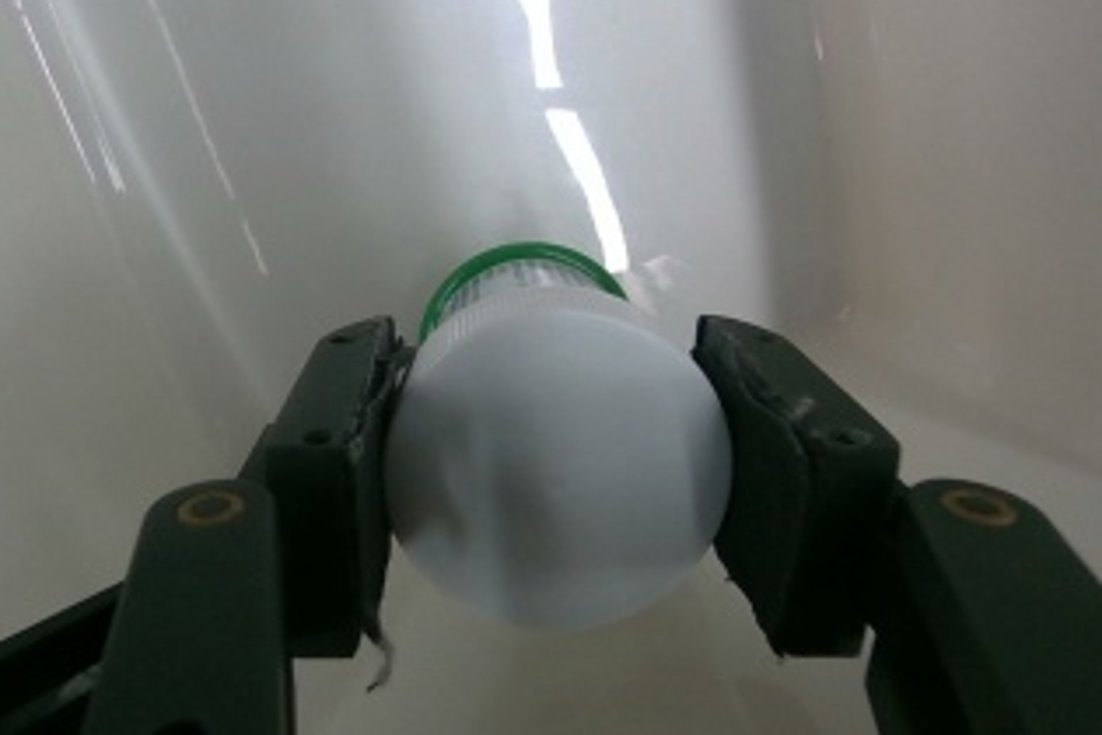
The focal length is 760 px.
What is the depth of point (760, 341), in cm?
9.5
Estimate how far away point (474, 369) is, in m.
0.08
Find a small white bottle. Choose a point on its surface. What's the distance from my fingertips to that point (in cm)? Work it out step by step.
Where the fingertips would meet: pixel (545, 383), depth ≈ 11.2 cm
Small white bottle: pixel (551, 484), depth ≈ 8.6 cm
Forward = object depth − fingertip depth = 8.6 − 11.2 = -2.6 cm
Right of the fingertips ≈ -0.1 cm
Down from the fingertips ≈ 1.0 cm
Total distance = √(forward² + right² + down²) = √((-2.6)² + (-0.1)² + 1.0²) = 2.8 cm
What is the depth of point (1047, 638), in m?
0.05
